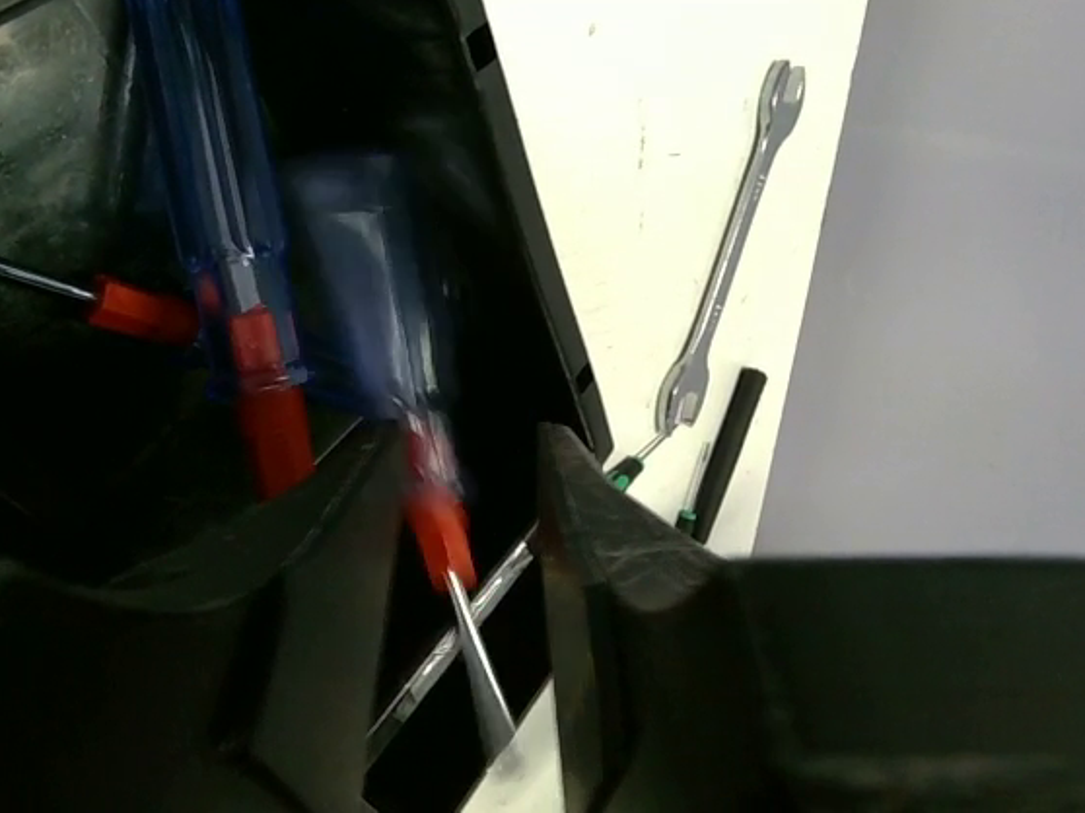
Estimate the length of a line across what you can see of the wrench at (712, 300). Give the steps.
Physical size: about 22.4 cm
Edges: (668, 434), (790, 67)
Size in the image = sqrt((790 - 668)^2 + (434 - 67)^2) = 387 px
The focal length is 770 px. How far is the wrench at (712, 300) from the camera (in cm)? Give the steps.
Depth = focal length * physical size / size in the image = 770 * 22.4 / 387 = 44.6 cm
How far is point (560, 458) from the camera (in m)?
0.122
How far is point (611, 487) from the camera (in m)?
0.106
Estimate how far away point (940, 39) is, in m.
0.550
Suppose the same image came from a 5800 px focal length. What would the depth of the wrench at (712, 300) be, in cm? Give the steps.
Depth = focal length * physical size / size in the image = 5800 * 22.4 / 387 = 335.7 cm
